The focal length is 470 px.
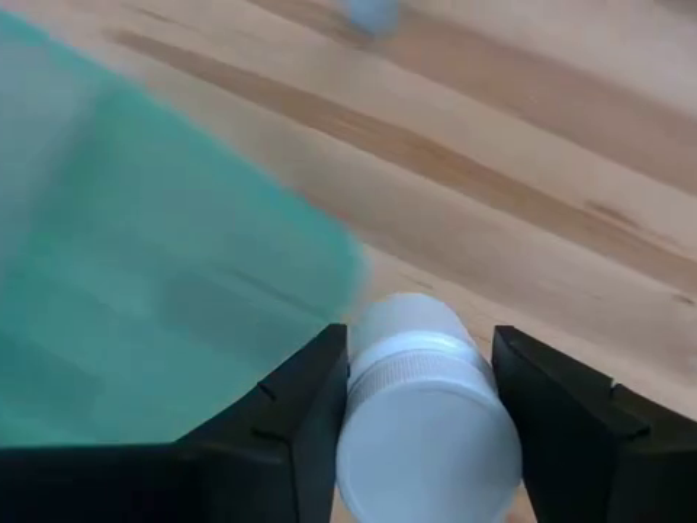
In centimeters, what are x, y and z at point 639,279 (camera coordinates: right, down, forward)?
(14.6, 0.9, 22.3)

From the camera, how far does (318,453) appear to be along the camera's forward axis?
7.5 centimetres

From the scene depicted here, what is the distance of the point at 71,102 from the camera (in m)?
0.265

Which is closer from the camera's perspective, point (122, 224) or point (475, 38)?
point (475, 38)

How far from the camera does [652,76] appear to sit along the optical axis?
0.692ft

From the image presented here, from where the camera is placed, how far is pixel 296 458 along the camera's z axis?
0.208 ft

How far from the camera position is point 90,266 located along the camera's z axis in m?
0.275

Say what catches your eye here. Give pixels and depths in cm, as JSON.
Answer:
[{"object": "ribbed cap", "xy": [411, 376], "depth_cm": 8.0}]

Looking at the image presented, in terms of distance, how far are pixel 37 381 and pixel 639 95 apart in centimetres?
36.6

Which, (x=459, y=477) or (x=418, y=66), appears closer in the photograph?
(x=459, y=477)

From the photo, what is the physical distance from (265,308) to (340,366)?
0.177 metres

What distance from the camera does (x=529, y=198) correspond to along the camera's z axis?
0.228m

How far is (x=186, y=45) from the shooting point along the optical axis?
250 millimetres

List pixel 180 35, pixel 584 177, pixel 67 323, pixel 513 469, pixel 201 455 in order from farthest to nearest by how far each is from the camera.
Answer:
pixel 67 323 → pixel 180 35 → pixel 584 177 → pixel 513 469 → pixel 201 455

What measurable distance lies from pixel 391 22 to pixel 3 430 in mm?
328

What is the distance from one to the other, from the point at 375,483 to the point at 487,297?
0.170m

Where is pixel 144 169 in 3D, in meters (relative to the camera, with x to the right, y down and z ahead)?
(-0.110, -0.050, 0.263)

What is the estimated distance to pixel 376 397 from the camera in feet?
0.263
